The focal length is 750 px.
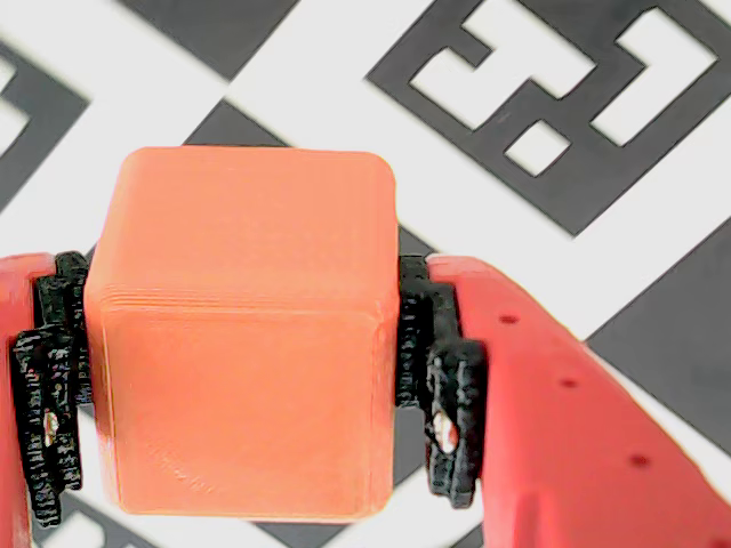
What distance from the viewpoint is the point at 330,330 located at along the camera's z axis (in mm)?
96

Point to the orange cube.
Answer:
(241, 331)

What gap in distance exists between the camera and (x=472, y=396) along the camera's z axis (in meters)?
0.085
